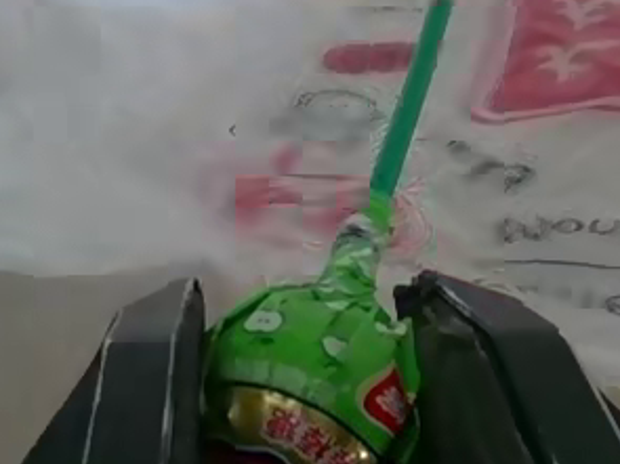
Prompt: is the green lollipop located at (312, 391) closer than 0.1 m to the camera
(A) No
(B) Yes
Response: B

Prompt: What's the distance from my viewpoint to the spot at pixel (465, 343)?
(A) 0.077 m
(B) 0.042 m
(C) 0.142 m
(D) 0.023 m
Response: A

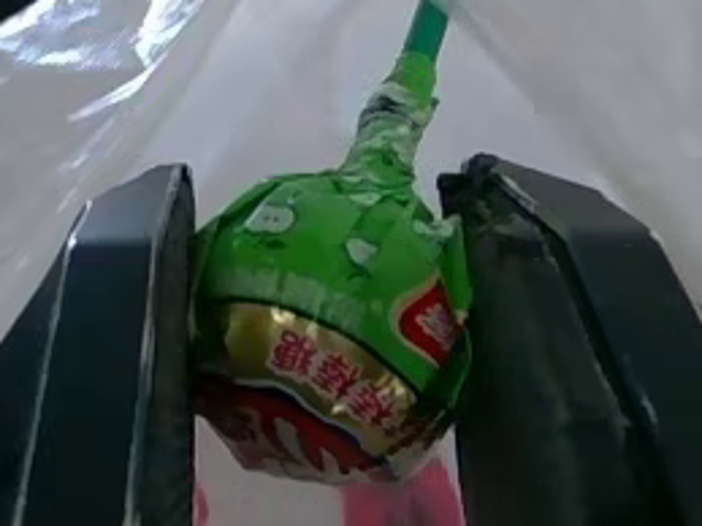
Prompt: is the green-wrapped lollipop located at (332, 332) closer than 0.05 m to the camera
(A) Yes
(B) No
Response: B

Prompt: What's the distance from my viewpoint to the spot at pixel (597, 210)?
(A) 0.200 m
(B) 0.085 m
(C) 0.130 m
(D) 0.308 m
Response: B

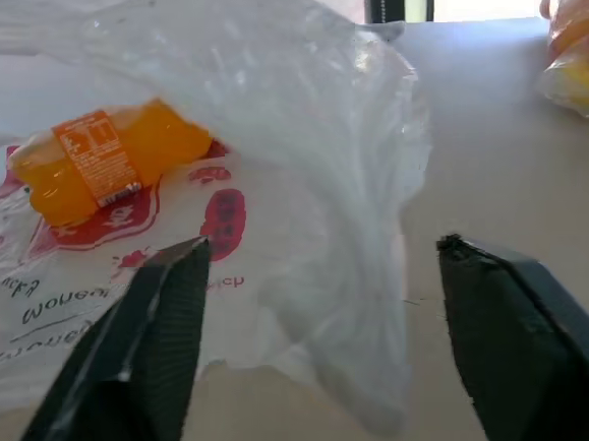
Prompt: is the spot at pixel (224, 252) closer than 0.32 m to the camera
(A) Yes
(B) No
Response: A

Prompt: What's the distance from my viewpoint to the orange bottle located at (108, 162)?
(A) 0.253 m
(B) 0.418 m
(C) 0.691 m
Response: A

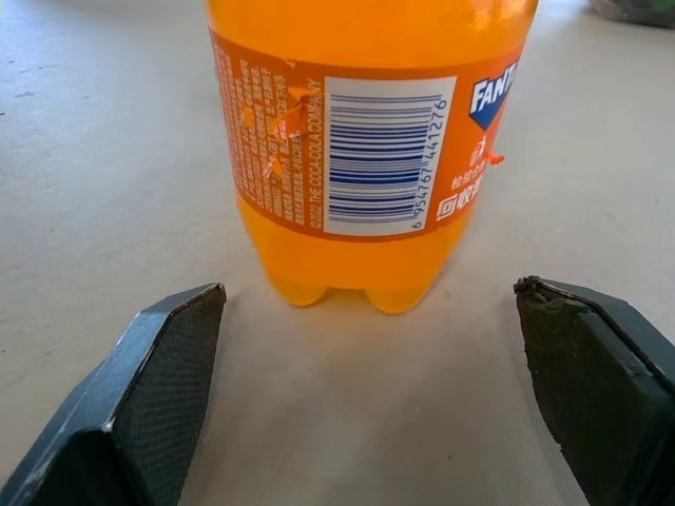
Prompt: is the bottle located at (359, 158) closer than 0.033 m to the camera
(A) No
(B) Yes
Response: A

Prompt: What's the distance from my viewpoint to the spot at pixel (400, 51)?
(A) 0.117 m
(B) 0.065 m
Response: B

